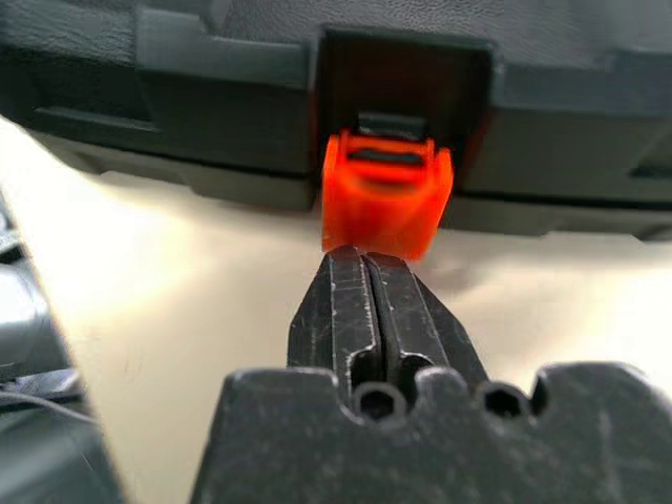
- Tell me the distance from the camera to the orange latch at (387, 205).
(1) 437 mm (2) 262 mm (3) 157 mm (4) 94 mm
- 4
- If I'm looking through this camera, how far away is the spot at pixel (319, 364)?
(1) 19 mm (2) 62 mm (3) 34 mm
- 2
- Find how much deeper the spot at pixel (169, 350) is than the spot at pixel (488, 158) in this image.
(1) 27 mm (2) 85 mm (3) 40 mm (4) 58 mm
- 1
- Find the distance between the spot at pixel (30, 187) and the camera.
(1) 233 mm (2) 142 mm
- 2
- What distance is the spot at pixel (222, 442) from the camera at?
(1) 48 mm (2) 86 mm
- 1
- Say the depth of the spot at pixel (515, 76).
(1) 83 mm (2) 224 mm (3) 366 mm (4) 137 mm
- 1
